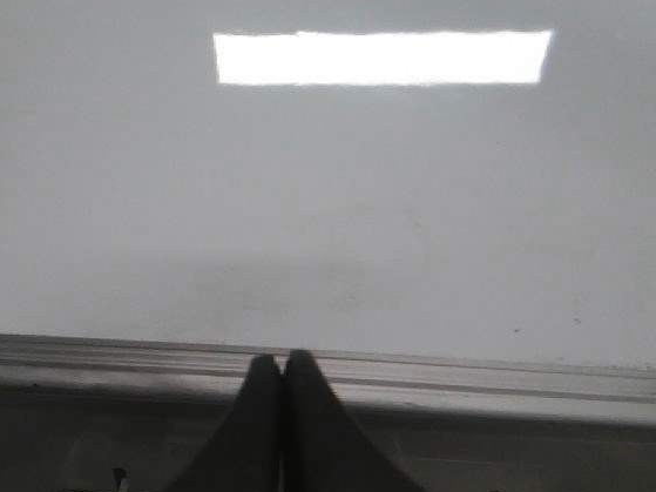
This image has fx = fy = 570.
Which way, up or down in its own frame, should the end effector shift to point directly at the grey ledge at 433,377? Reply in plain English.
Move the gripper down.

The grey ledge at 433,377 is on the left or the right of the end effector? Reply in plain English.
Right!

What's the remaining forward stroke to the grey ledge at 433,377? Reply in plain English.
3 in along the approach axis.

